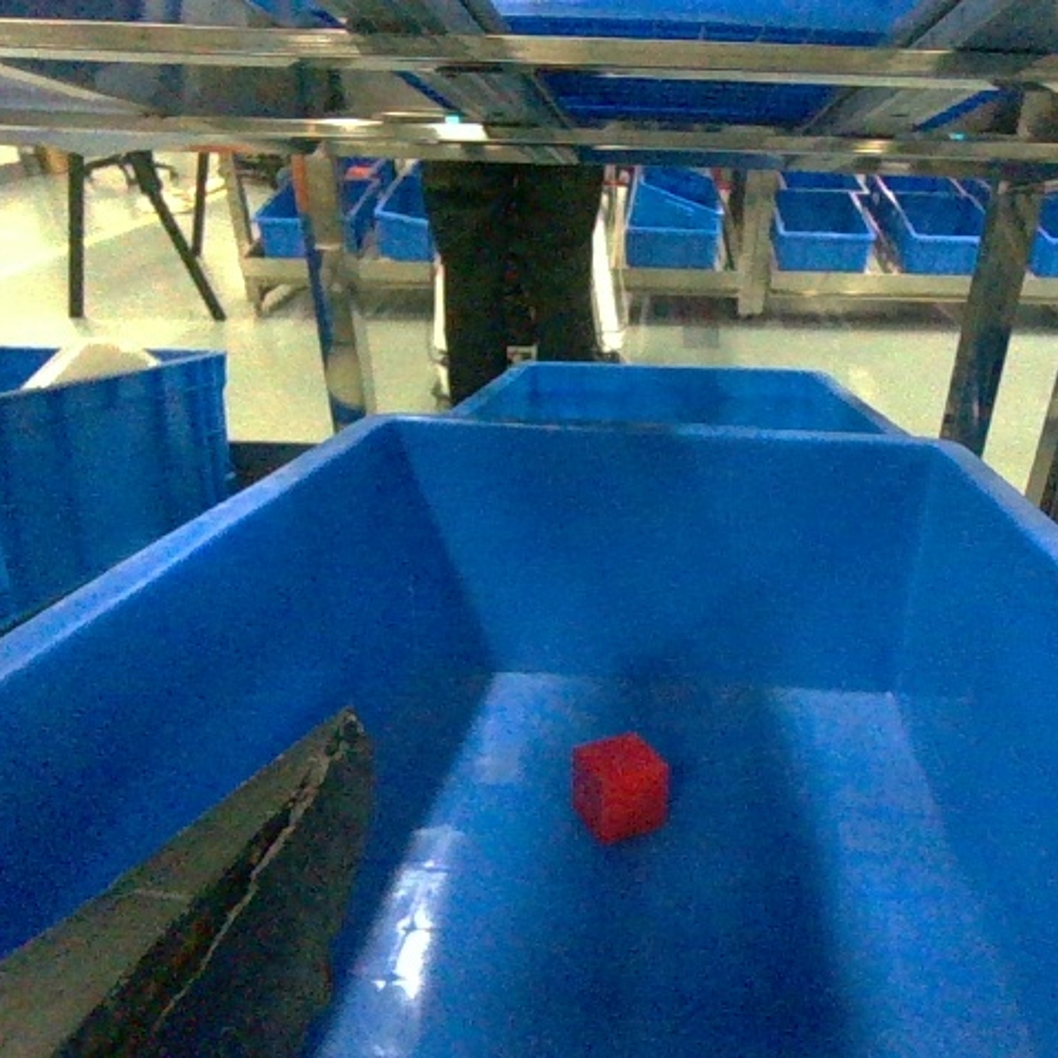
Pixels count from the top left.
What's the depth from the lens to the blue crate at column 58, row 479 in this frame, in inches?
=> 27.1 inches.
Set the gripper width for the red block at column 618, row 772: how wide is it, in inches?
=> 2.0 inches.
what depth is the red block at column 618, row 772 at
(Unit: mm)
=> 429 millimetres.
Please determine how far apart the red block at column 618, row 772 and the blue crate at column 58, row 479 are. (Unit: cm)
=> 54.3 centimetres.
